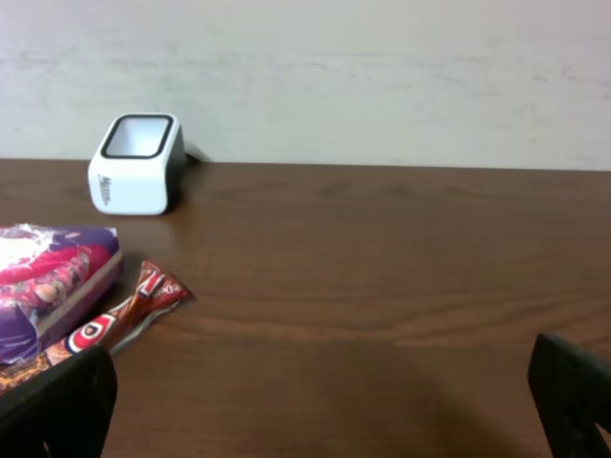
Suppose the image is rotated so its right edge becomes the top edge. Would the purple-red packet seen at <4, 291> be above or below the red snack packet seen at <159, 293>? below
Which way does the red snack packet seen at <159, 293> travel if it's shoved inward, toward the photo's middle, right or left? right
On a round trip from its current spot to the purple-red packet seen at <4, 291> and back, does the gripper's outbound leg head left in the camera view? yes
